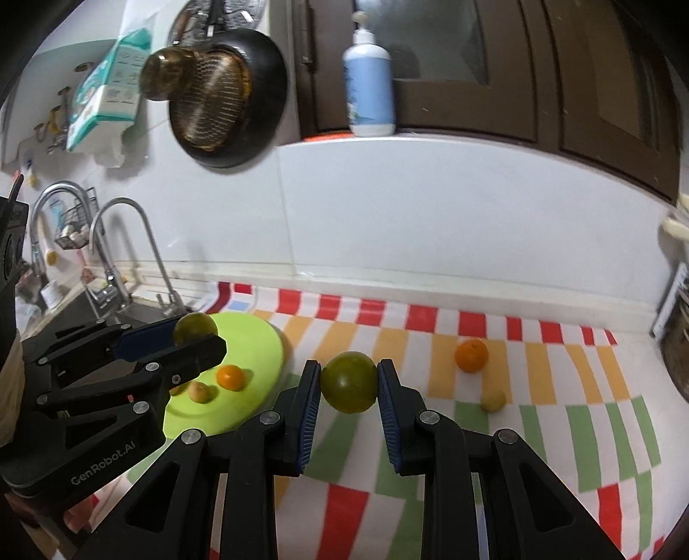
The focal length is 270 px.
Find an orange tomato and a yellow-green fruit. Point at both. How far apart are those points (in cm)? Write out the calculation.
Orange tomato: pixel (472, 353), depth ≈ 27.7 cm
Yellow-green fruit: pixel (350, 376), depth ≈ 11.5 cm
Difference across the image ≈ 14.4 cm
Depth difference = 27.7 − 11.5 = 16.2 cm
Distance = √(difference across the image² + depth difference²) = √(14.4² + 16.2²) = 21.7 cm
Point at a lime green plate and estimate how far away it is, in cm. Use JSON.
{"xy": [254, 346], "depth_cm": 33.3}
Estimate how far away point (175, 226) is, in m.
0.45
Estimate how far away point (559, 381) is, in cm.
24.7
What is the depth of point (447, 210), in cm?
31.1
